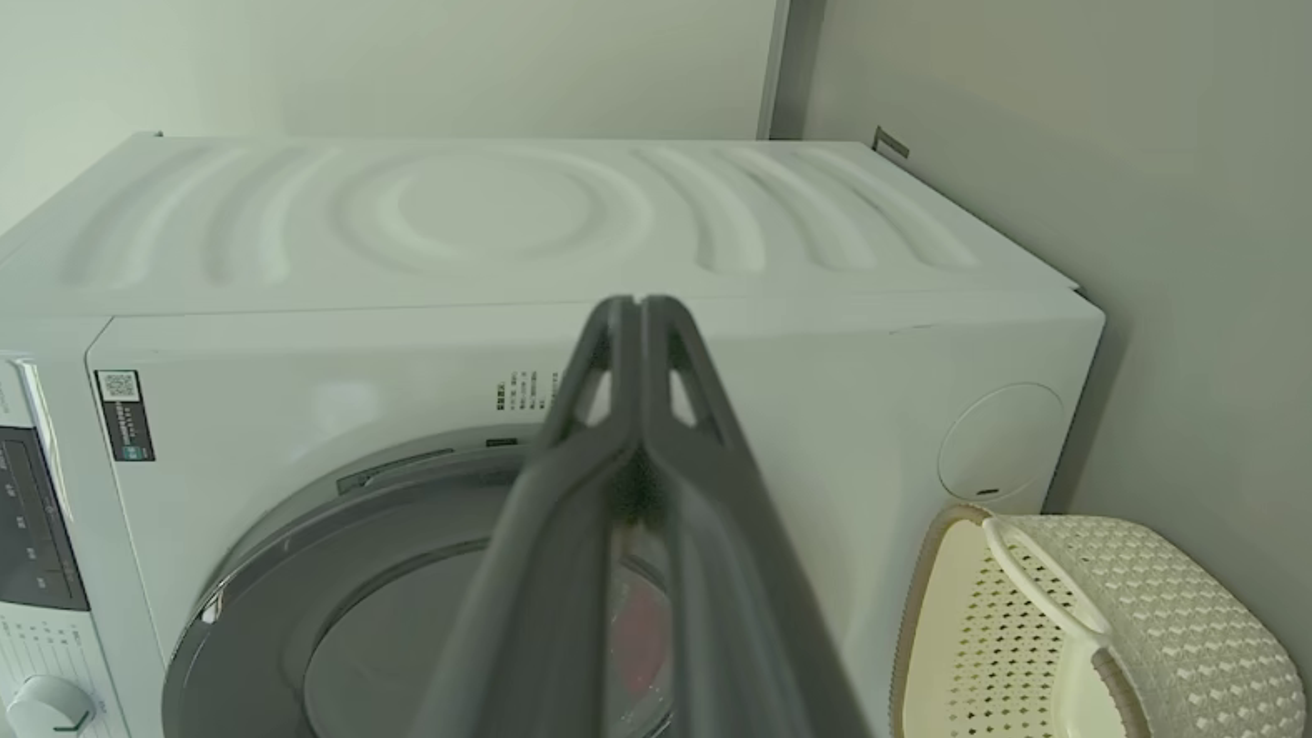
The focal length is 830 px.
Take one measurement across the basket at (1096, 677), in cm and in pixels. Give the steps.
Physical size ≈ 27.3 cm
Edges: (894, 677), (1297, 677)
Size in pixels = 1297 - 894 = 403 px
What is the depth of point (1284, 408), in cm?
49.9
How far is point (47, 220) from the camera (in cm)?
61.6
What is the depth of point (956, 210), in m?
0.801
